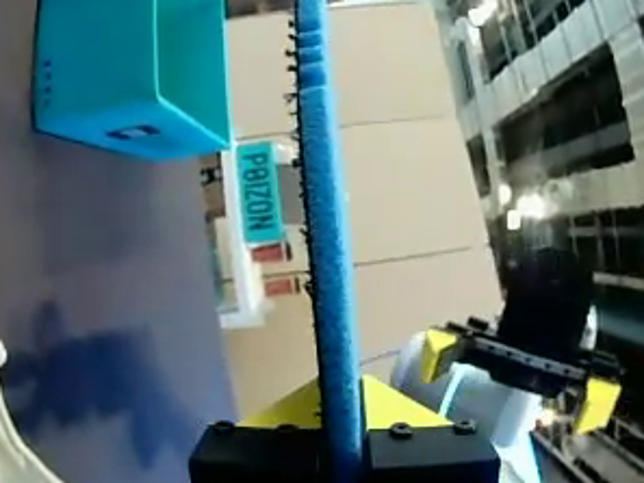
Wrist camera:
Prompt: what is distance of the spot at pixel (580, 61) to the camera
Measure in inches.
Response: 209.9 in

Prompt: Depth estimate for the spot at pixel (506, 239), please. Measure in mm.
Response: 7905 mm

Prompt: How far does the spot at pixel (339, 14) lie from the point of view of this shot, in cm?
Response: 261.3 cm

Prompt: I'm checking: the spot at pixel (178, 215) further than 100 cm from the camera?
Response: no

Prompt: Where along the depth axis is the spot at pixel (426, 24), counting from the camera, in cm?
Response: 259.6 cm

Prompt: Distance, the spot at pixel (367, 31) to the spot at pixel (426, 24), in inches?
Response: 15.0 in

